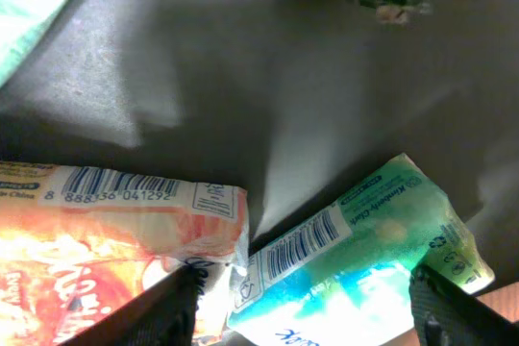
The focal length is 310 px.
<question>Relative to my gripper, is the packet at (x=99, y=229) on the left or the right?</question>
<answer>Left.</answer>
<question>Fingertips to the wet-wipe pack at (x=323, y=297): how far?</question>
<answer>Roughly 0.9 cm.</answer>
